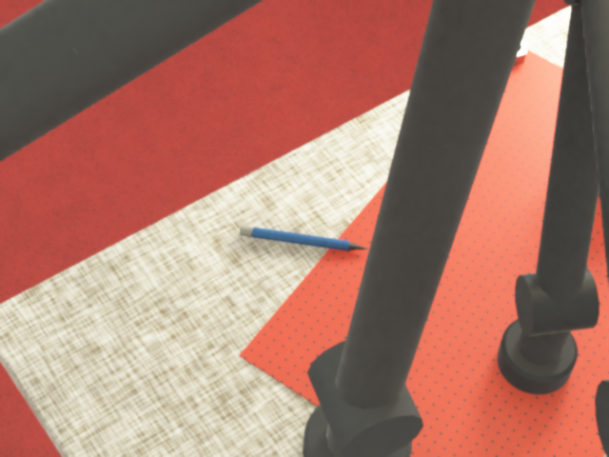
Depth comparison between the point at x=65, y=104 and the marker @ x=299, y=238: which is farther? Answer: The marker @ x=299, y=238 is farther.
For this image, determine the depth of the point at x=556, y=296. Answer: Its depth is about 127 cm.
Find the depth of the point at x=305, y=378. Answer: Close to 138 cm.
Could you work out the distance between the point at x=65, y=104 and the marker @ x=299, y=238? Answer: Approximately 75 cm.
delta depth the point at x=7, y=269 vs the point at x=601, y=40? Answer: 152 cm.
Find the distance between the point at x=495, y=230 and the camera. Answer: The point at x=495, y=230 sits about 149 cm away.
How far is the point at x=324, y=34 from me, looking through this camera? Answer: 292 cm.
